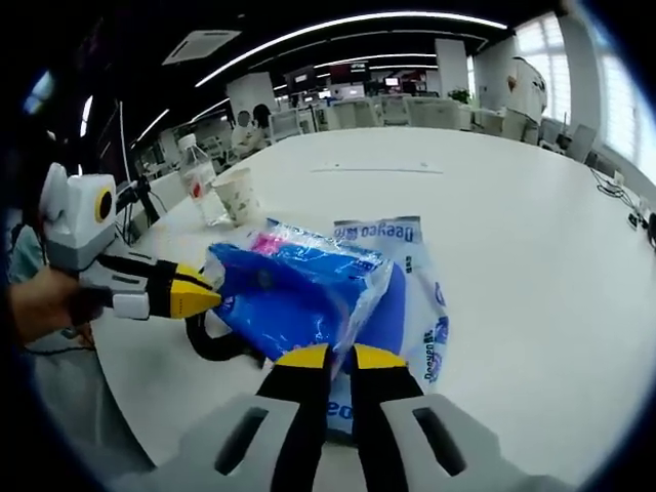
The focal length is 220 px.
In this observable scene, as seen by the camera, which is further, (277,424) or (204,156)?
(204,156)

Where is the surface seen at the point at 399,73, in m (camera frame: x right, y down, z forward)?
(1.693, -4.830, 4.253)

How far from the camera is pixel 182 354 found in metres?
0.160

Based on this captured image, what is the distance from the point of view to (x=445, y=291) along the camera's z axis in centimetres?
17.8

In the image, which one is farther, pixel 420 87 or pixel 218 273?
pixel 420 87

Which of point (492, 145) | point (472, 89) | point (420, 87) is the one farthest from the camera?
point (420, 87)

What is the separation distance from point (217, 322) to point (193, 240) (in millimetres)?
227

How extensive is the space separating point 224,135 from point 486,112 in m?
4.513

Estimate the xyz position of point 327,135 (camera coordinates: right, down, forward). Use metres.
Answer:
(-0.042, -0.499, 0.851)

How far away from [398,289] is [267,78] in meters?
6.640

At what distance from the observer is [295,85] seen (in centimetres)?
277.3

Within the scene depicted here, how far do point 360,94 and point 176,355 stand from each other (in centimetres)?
362.3

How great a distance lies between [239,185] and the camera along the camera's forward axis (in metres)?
0.290

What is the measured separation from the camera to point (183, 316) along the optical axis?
138 mm

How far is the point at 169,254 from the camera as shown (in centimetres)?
31.8

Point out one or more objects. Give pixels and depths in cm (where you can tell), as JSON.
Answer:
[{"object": "crinkly blue plastic pack", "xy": [292, 292], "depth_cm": 15.4}, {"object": "red label", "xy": [197, 190], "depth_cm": 31.2}, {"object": "white table", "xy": [513, 226], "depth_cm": 22.8}, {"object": "black looped cable", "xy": [213, 343]}]

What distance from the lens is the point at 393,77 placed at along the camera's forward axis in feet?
14.306

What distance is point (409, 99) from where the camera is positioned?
135.0 centimetres
